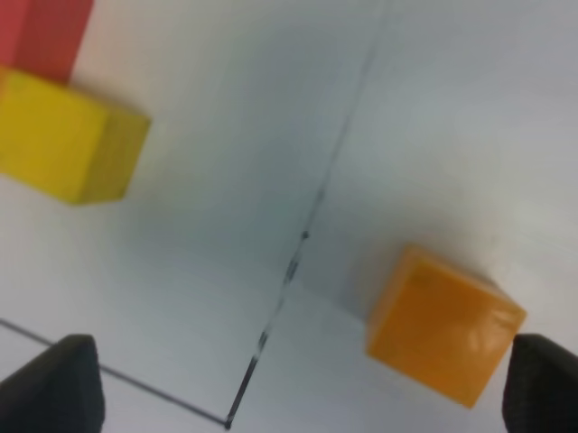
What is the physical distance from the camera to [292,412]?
0.255 m

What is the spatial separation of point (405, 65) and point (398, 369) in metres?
0.120

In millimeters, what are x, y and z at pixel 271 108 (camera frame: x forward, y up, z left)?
(238, 46, 7)

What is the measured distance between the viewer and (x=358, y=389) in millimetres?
247

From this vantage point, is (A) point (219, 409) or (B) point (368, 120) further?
(A) point (219, 409)

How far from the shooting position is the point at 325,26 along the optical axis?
0.751ft

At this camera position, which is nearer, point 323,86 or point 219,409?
point 323,86

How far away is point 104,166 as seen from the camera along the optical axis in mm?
229

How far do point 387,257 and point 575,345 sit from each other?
83 millimetres

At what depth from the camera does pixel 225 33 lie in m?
0.237

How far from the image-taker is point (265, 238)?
246mm

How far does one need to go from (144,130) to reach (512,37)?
160 mm

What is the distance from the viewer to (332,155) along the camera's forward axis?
235 mm

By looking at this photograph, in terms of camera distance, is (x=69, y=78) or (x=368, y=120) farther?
(x=69, y=78)

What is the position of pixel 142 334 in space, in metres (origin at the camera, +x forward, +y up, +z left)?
(0.264, -0.058, 0.070)

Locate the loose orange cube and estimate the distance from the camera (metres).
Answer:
(442,326), 0.197 metres

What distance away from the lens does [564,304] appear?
22.5cm

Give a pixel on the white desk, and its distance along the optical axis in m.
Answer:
[470, 109], 0.223 m

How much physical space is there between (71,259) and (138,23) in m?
0.115

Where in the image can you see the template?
(68, 141)
